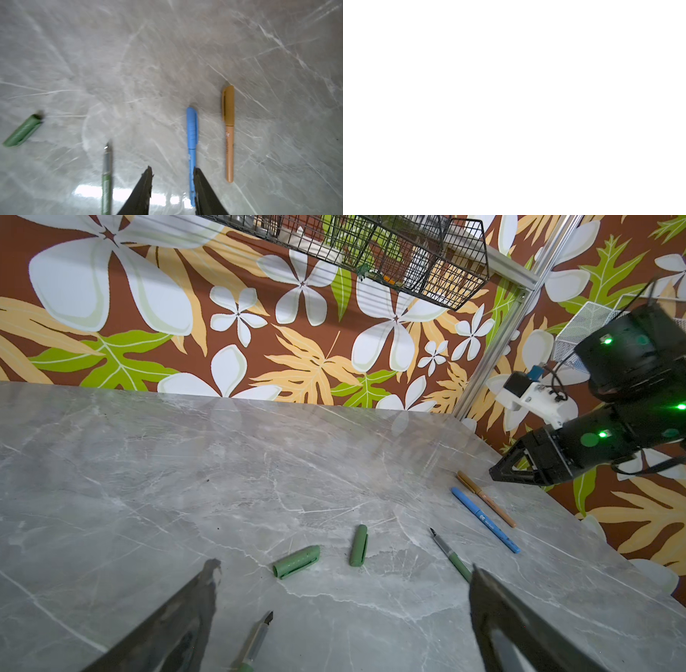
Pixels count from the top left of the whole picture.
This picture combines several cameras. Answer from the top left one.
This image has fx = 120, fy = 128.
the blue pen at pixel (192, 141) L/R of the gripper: right
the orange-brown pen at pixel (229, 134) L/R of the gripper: right
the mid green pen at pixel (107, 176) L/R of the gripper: left
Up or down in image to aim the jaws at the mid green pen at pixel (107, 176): down
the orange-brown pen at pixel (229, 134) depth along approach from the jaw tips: 8.3 cm
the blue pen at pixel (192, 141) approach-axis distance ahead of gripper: 7.7 cm
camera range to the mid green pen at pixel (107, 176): 18.0 cm
